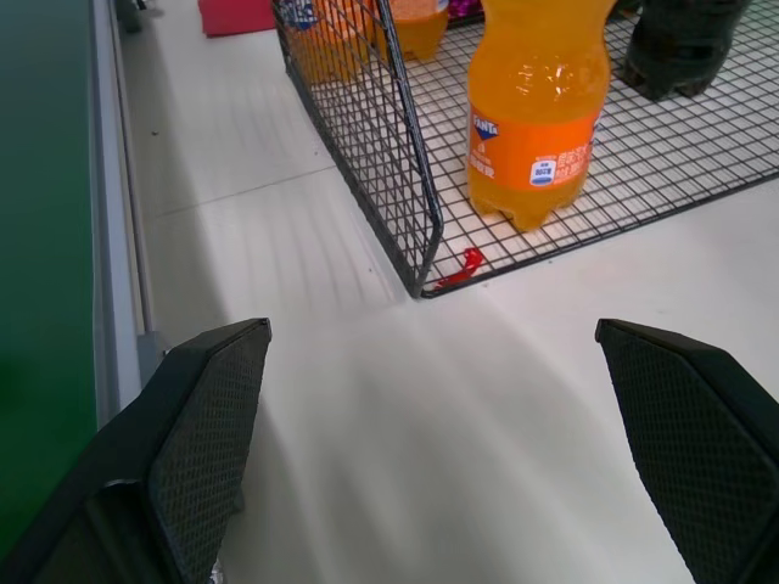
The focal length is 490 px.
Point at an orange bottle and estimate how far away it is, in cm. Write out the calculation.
Pixel: (536, 110)
Endpoints: (468, 111), (598, 117)
Apparent span = √((598 − 468)² + (117 − 111)²) = 130 px
Actual span ≈ 5.6 cm
Distance from the camera = focal length × actual span / apparent span = 490 × 5.6 / 130 = 21.1 cm
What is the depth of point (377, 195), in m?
0.277
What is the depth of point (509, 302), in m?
0.227
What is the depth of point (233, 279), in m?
0.248
